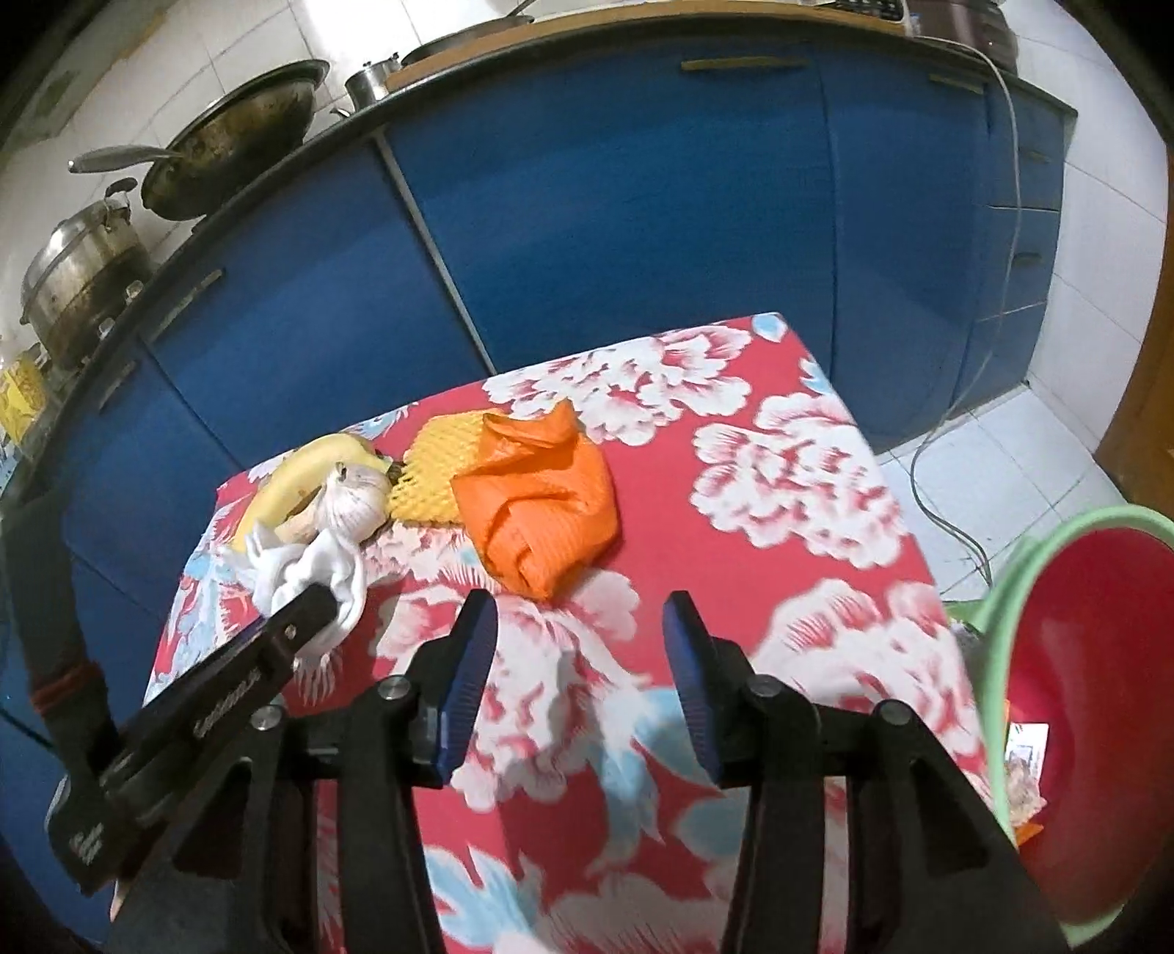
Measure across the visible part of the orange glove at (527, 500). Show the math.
Physical size ≈ 7.3 cm
Endpoints: (467, 531), (604, 463)
Size in pixels = √((604 - 467)² + (531 - 463)²) = 153 px
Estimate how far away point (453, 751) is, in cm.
7.2
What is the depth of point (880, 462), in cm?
78.4
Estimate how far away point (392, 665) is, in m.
0.191
